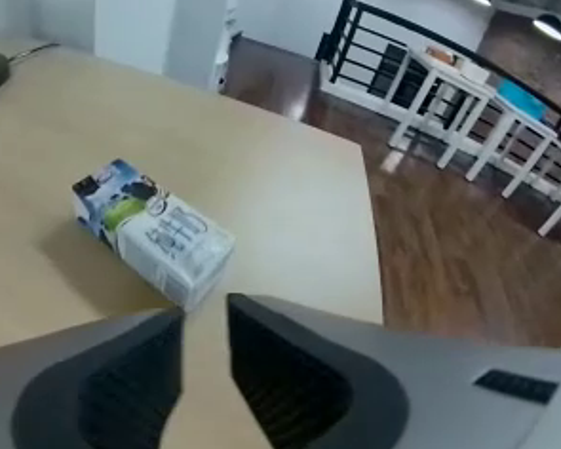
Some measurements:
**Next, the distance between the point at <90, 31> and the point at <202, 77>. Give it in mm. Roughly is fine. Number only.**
809

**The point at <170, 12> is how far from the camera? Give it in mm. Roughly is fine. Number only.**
1037

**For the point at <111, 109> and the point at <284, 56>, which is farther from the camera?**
point at <284, 56>

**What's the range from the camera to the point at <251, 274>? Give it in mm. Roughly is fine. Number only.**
233

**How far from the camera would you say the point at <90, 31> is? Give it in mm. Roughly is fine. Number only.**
606

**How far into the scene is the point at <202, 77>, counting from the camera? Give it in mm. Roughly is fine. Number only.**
1369

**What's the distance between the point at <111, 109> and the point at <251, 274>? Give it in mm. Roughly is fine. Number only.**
271

